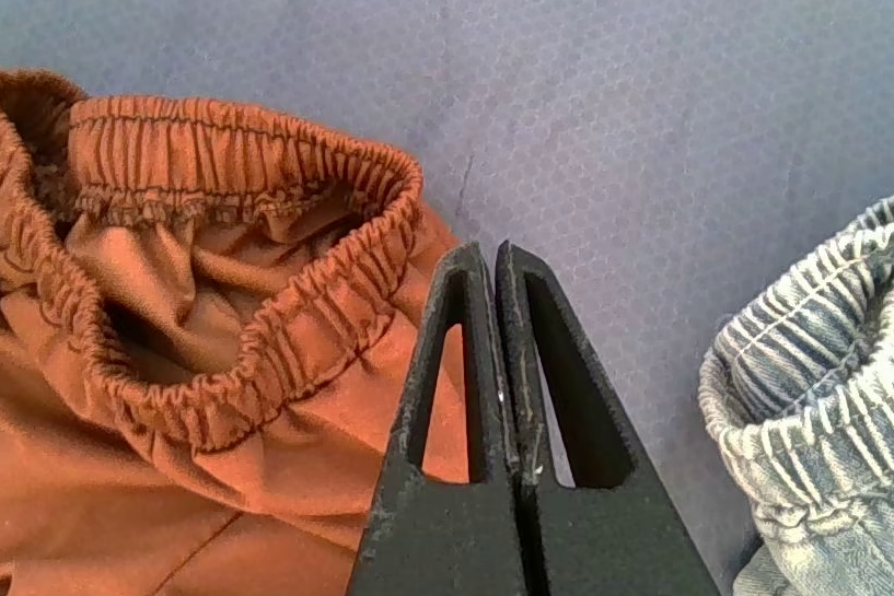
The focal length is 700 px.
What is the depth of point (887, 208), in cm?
27.9
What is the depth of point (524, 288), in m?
0.114
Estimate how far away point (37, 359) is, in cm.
22.9
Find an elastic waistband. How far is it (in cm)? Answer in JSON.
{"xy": [50, 155], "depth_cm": 26.1}
